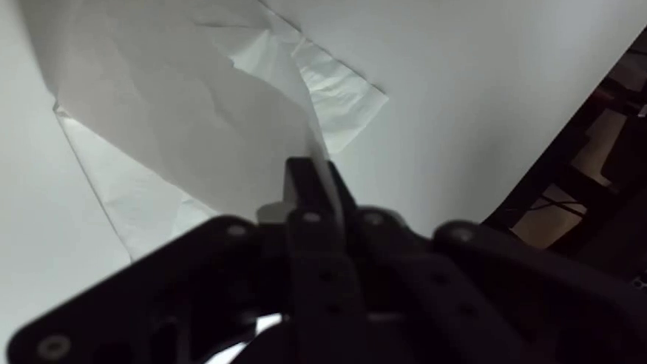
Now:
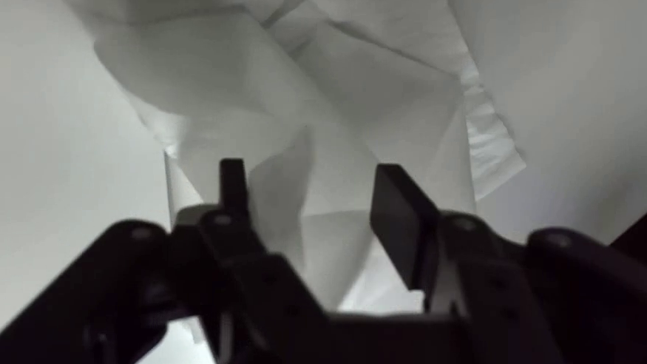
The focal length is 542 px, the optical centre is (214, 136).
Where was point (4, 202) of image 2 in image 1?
out of view
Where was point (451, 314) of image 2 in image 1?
on the gripper
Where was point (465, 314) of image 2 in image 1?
on the gripper
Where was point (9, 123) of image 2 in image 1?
out of view
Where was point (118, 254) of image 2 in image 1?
on the gripper
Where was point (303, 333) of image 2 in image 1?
on the gripper
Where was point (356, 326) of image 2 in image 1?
on the gripper
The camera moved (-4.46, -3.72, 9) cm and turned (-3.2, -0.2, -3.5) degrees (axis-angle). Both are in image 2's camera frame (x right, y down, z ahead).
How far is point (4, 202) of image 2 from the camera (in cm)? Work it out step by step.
Same point in image 1: out of view, so can't triangulate
Depth by eye ≈ 21.6 cm
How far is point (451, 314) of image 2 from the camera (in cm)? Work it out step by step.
Same point in image 1: it moves with the camera, so can't triangulate
Depth by eye ≈ 9.9 cm
